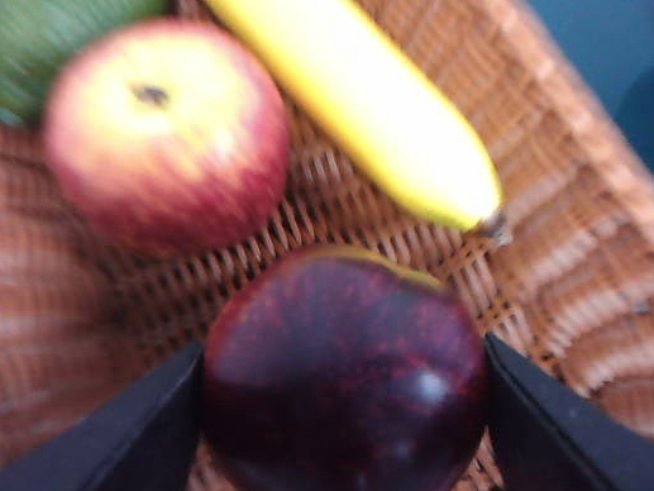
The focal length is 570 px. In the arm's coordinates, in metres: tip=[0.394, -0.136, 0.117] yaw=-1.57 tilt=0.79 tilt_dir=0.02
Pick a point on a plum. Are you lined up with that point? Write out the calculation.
Plum: at (343, 386)
Spot straight below the gripper: (350, 354)
Gap right in the picture ~ -0.001 m
Gap up in the picture ~ -0.011 m
Picture right, in the arm's axes = (cos(yaw), sin(yaw)) = (cos(-1.57), sin(-1.57)) = (0.001, -1.000)
Picture up, in the arm's axes = (-sin(yaw), cos(yaw)) = (1.000, 0.001)
Move = gap right * picture right + gap up * picture up = -0.001 * (0.001, -1.000) + (-0.011) * (1.000, 0.001) = (-0.011, 0.001) m
Target = tip + move = (0.394, -0.136) + (-0.011, 0.001) = (0.383, -0.135) m
Distance to move = sqrt((-0.011)**2 + 0.001**2) = 0.011 m
Lined up (within 0.02 m)? 0.011 < 0.02, so yes
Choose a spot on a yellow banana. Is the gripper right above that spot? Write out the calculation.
Yellow banana: at (337, 77)
Spot straight below the gripper: (350, 354)
Gap right in the picture ~ -0.004 m
Gap up in the picture ~ 0.099 m
Picture right, in the arm's axes = (cos(yaw), sin(yaw)) = (cos(-1.57), sin(-1.57)) = (0.001, -1.000)
Picture up, in the arm's axes = (-sin(yaw), cos(yaw)) = (1.000, 0.001)
Move = gap right * picture right + gap up * picture up = -0.004 * (0.001, -1.000) + 0.099 * (1.000, 0.001) = (0.099, 0.004) m
Target = tip + move = (0.394, -0.136) + (0.099, 0.004) = (0.493, -0.132) m
Distance to move = sqrt(0.099**2 + 0.004**2) = 0.099 m
Lined up (within 0.02 m)? 0.099 >= 0.02, so no
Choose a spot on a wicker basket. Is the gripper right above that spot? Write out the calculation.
Wicker basket: at (564, 229)
Spot straight below the gripper: (350, 354)
Gap right in the picture ~ 0.067 m
Gap up in the picture ~ 0.047 m
Picture right, in the arm's axes = (cos(yaw), sin(yaw)) = (cos(-1.57), sin(-1.57)) = (0.001, -1.000)
Picture up, in the arm's axes = (-sin(yaw), cos(yaw)) = (1.000, 0.001)
Move = gap right * picture right + gap up * picture up = 0.067 * (0.001, -1.000) + 0.047 * (1.000, 0.001) = (0.047, -0.067) m
Target = tip + move = (0.394, -0.136) + (0.047, -0.067) = (0.441, -0.203) m
Distance to move = sqrt(0.047**2 + (-0.067)**2) = 0.082 m
Lined up (within 0.02 m)? 0.082 >= 0.02, so no
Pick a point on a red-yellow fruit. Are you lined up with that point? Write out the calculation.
Red-yellow fruit: at (166, 133)
Spot straight below the gripper: (350, 354)
Gap right in the picture ~ -0.049 m
Gap up in the picture ~ 0.060 m
Picture right, in the arm's axes = (cos(yaw), sin(yaw)) = (cos(-1.57), sin(-1.57)) = (0.001, -1.000)
Picture up, in the arm's axes = (-sin(yaw), cos(yaw)) = (1.000, 0.001)
Move = gap right * picture right + gap up * picture up = -0.049 * (0.001, -1.000) + 0.060 * (1.000, 0.001) = (0.060, 0.049) m
Target = tip + move = (0.394, -0.136) + (0.060, 0.049) = (0.454, -0.087) m
Distance to move = sqrt(0.060**2 + 0.049**2) = 0.077 m
Lined up (within 0.02 m)? 0.077 >= 0.02, so no
